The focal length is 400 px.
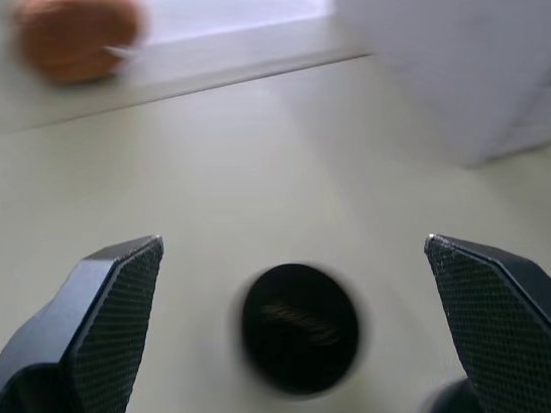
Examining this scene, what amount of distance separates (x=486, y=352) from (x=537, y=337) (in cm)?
1.5

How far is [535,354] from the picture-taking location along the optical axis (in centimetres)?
6.5

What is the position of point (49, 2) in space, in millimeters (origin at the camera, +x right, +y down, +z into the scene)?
(-122, -111, 209)

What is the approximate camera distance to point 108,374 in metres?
0.066

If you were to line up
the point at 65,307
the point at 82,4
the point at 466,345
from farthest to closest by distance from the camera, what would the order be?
the point at 82,4 > the point at 466,345 > the point at 65,307

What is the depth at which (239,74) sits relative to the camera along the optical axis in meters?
0.286

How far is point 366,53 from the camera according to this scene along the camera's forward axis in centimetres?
30.0

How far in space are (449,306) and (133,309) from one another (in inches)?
2.75

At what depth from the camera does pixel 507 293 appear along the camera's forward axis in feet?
0.236

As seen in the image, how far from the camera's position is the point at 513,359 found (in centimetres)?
7.0

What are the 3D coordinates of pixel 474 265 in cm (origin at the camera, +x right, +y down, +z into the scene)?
(4.0, 1.2, 8.2)

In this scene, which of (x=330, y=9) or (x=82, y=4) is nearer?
(x=82, y=4)

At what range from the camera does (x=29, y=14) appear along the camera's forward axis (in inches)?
8.29

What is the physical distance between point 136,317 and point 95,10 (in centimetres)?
20.4

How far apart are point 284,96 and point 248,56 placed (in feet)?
0.150

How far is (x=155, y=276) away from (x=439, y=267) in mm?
69

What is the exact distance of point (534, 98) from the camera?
0.655 ft

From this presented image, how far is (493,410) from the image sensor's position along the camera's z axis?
0.075m

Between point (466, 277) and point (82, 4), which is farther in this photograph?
point (82, 4)

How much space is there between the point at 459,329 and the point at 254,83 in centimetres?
23.4

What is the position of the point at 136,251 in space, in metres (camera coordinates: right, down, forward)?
(-0.030, 0.010, 0.084)

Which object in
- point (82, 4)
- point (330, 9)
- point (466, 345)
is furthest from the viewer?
point (330, 9)

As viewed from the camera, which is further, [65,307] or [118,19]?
[118,19]
